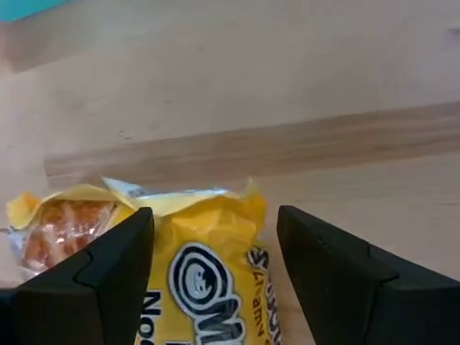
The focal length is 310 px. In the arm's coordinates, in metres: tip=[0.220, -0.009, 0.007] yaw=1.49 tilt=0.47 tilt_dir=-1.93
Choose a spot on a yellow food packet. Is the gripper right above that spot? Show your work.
Yellow food packet: pixel (210, 305)
Going straight down, the gripper lands at: (223, 224)
Gap right in the image ~ 0.004 m
Gap up in the image ~ -0.019 m
Image right, in the arm's axes = (cos(yaw), sin(yaw)) = (cos(1.49), sin(1.49)) = (0.081, 0.997)
Image up, in the arm's axes = (-sin(yaw), cos(yaw)) = (-0.997, 0.081)
Move = gap right * image right + gap up * image up = 0.004 * (0.081, 0.997) + (-0.019) * (-0.997, 0.081) = (0.019, 0.002) m
Goal = tip + move = (0.220, -0.009) + (0.019, 0.002) = (0.239, -0.007) m
Length of the move = sqrt(0.019**2 + 0.002**2) = 0.019 m
Lined up (within 0.02 m)? 0.019 < 0.02, so yes
